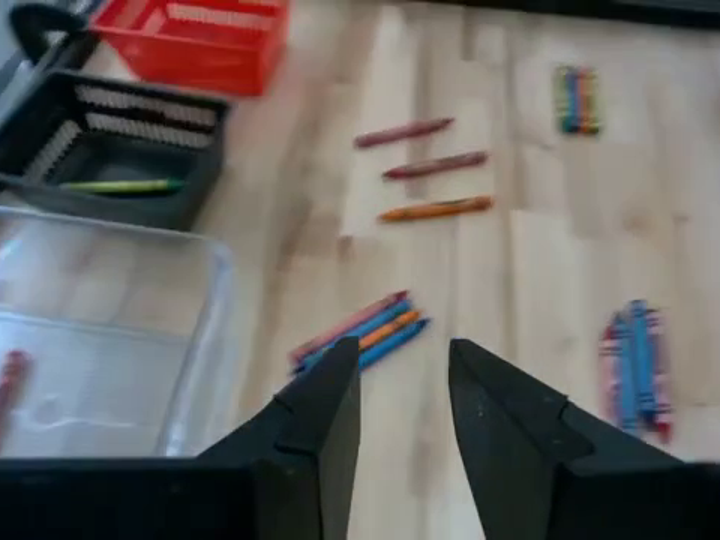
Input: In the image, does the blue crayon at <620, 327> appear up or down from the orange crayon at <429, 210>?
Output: down
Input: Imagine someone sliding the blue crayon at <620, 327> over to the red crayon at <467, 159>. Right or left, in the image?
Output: left
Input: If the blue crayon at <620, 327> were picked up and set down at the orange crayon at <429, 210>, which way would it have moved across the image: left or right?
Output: left
